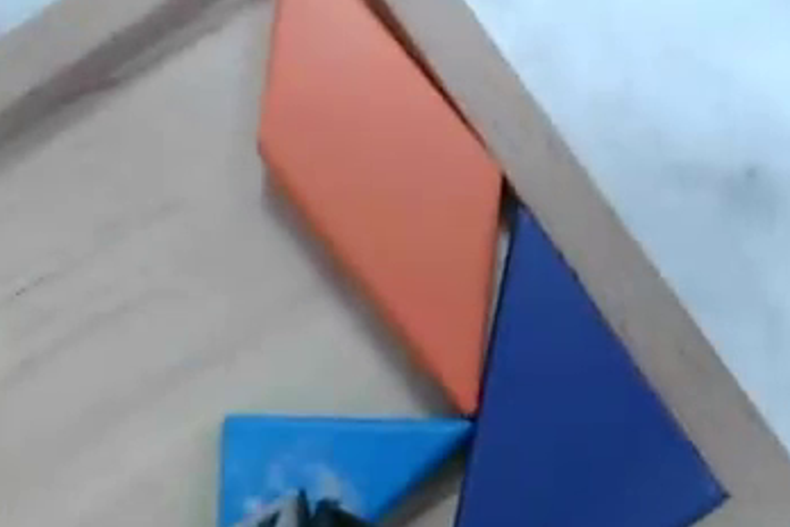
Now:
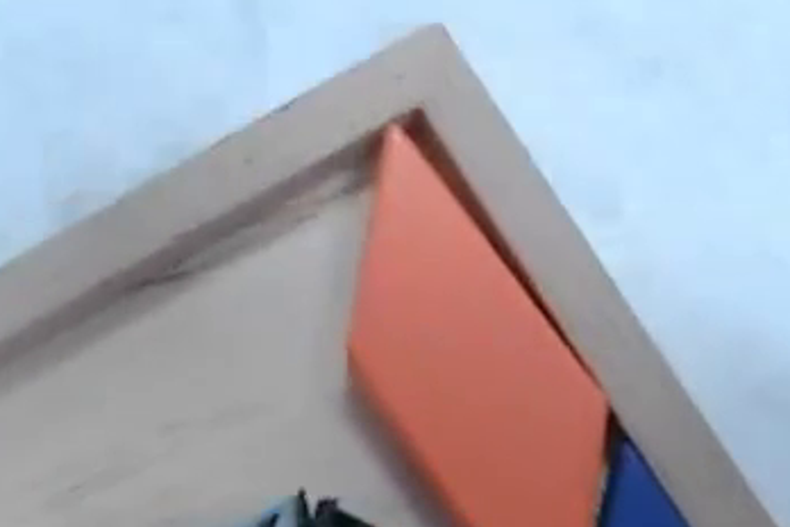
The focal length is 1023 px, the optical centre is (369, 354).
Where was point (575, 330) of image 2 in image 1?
[473, 110]
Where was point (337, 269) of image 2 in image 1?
[252, 71]
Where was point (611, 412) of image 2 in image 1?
[505, 180]
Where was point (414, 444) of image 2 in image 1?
[329, 223]
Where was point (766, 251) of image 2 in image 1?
[653, 30]
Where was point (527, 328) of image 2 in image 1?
[428, 110]
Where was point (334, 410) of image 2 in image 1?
[258, 203]
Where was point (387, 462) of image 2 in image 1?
[309, 248]
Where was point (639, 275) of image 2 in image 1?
[536, 61]
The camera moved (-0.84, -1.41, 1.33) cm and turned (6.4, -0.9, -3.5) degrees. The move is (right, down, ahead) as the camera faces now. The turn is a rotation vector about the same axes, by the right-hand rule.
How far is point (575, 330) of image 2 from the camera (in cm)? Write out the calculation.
Match in image 1: (473, 110)
Lens distortion: small
Without the rotation = (473, 110) rotated by (-6.4, 0.9, 3.5) degrees = (498, 235)
Parallax in y = 235 − 330 = -95 px
Pixels from centre = 235 − 354 = -119 px
Depth = (focal length × move down − pixels from centre × move ahead) ÷ parallax = (1023 × (-1.41) − (-119) × 1.33) ÷ (-95) = (-1442.43 − (-158.27)) ÷ (-95) = -1284.16 ÷ (-95) = 13.5 cm
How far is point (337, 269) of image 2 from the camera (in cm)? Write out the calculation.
Match in image 1: (252, 71)
Lens distortion: small
Without the rotation = (252, 71) rotated by (-6.4, 0.9, 3.5) degrees = (285, 185)
Parallax in y = 185 − 269 = -84 px
Pixels from centre = 185 − 354 = -169 px
Depth = (focal length × move down − pixels from centre × move ahead) ÷ parallax = (1023 × (-1.41) − (-169) × 1.33) ÷ (-84) = (-1442.43 − (-224.77)) ÷ (-84) = -1217.66 ÷ (-84) = 14.5 cm
